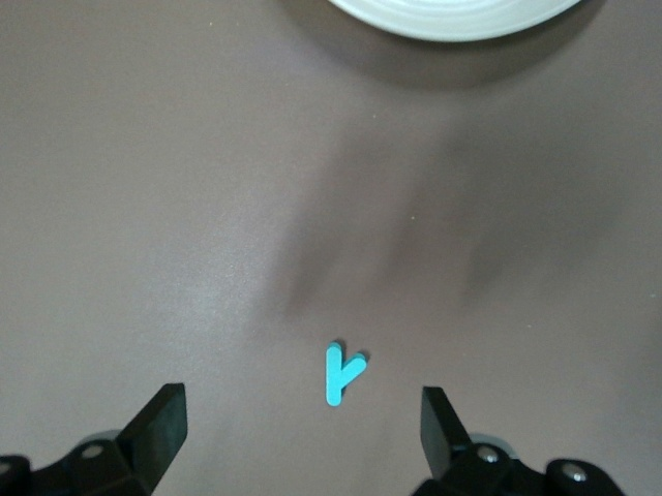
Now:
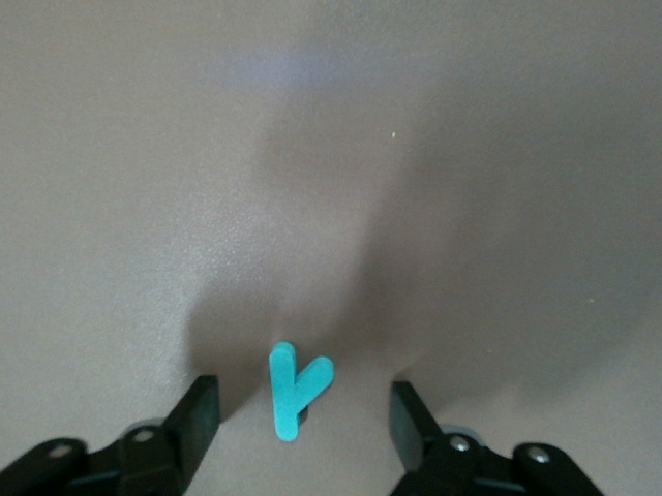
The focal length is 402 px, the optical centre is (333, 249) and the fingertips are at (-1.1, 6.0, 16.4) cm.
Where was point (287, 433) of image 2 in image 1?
[333, 401]
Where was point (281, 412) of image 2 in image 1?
[331, 387]
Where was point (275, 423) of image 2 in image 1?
[327, 394]
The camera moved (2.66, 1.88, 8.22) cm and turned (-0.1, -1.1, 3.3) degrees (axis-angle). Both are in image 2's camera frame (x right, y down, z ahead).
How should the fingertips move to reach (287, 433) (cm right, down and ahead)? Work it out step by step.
Match in image 1: (333, 401)
Lens distortion: small
With the camera's turn undone = (333, 401) rotated by (0.1, 1.1, -3.3) degrees = (349, 400)
Parallax in x = 349 − 287 = 62 px
Pixels from centre = 349 − 333 = 16 px
Depth = (focal length × move right − pixels from centre × move ahead) ÷ parallax = (402 × 2.66 − 16 × 8.22) ÷ 62 = (1069.32 − 131.52) ÷ 62 = 937.8 ÷ 62 = 15.1 cm
Right of the camera = (x − centre x) × depth ÷ focal length = (287 − 333) × 15.1 ÷ 402 = -1.7 cm
Down from the camera = (y − centre y) × depth ÷ focal length = (433 − 249) × 15.1 ÷ 402 = 6.9 cm
Offset = (right, down, depth) − fingertips = (-1.7, 6.9, 15.1) − (-1.1, 6.0, 16.4) = (-0.6, 0.9, -1.3) cm
Between the fingers? yes
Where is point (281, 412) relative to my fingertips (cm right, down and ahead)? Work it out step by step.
Match in image 1: (331, 387)
Lens distortion: small
With the camera's turn undone = (331, 387) rotated by (0.1, 1.1, -3.3) degrees = (347, 386)
Parallax in x = 347 − 281 = 66 px
Pixels from centre = 347 − 333 = 14 px
Depth = (focal length × move right − pixels from centre × move ahead) ÷ parallax = (402 × 2.66 − 14 × 8.22) ÷ 66 = (1069.32 − 115.08) ÷ 66 = 954.24 ÷ 66 = 14.5 cm
Right of the camera = (x − centre x) × depth ÷ focal length = (281 − 333) × 14.5 ÷ 402 = -1.9 cm
Down from the camera = (y − centre y) × depth ÷ focal length = (412 − 249) × 14.5 ÷ 402 = 5.9 cm
Offset = (right, down, depth) − fingertips = (-1.9, 5.9, 14.5) − (-1.1, 6.0, 16.4) = (-0.8, -0.1, -1.9) cm
Between the fingers? yes
